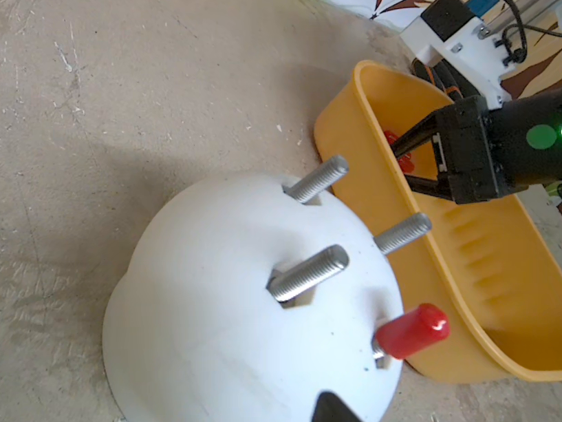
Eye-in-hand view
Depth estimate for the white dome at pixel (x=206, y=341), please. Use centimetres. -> approx. 16.2 centimetres
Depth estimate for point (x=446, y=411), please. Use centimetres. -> approx. 38.0 centimetres
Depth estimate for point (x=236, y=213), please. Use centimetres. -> approx. 17.7 centimetres
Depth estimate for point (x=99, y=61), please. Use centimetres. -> approx. 30.6 centimetres
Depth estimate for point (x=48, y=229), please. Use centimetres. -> approx. 22.7 centimetres
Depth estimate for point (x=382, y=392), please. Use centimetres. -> approx. 18.7 centimetres
